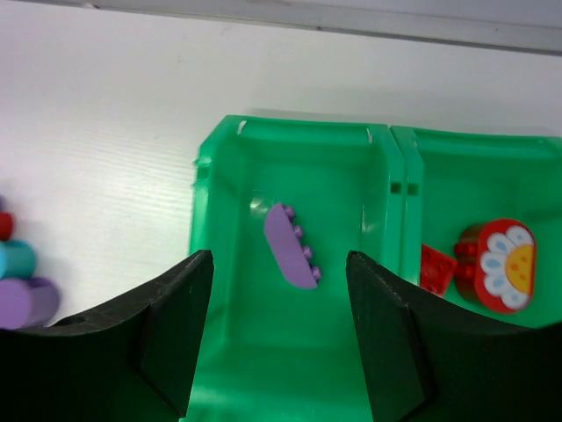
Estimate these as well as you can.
Say whether point (x=200, y=294) sits closer to the lens than point (x=400, y=226) does.
a) Yes
b) No
a
What's the range from the camera to point (x=126, y=110)?
a) 103mm
b) 295mm
c) 61mm
d) 174mm
b
If I'm looking through this camera, how far away is point (x=417, y=48)?
a) 149mm
b) 1065mm
c) 287mm
d) 553mm
c
What depth does the camera see point (x=240, y=36) at?
a) 1256mm
b) 611mm
c) 2582mm
d) 297mm
d
Tell me the distance from the viewpoint to point (x=292, y=61).
a) 292mm
b) 413mm
a
Along the viewing direction, how far away is point (x=38, y=37)?
a) 310mm
b) 629mm
a
